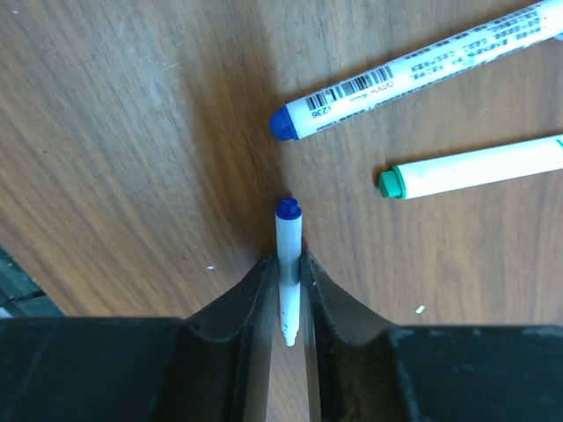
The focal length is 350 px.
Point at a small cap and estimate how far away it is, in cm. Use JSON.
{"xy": [391, 185], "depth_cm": 12.8}
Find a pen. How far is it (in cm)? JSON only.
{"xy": [538, 22], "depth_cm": 10.1}
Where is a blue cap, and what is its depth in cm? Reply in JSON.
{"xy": [282, 127], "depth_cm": 10.9}
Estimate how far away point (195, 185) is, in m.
0.126
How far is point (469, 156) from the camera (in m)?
0.129
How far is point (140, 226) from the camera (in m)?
0.133
